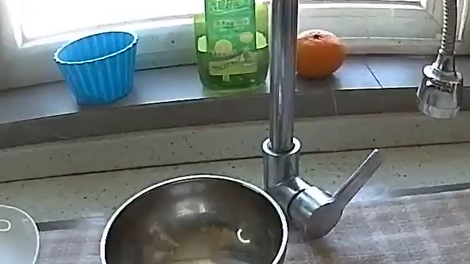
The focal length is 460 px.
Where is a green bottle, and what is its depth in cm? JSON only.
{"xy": [231, 52], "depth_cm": 53.6}
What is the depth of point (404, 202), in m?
0.486
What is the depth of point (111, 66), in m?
0.521
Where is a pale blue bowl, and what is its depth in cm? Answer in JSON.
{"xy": [96, 66], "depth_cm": 50.9}
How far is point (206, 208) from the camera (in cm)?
39.5
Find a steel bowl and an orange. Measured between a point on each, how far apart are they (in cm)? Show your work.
Steel bowl: pixel (194, 252), depth ≈ 37.3 cm
Orange: pixel (317, 49), depth ≈ 56.4 cm
Offset in the image plane ≈ 26.6 cm
Depth offset = 56.4 - 37.3 = 19.1 cm
Straight-line distance = √(offset in the image plane² + depth offset²) = √(26.6² + 19.1²) = 32.7 cm
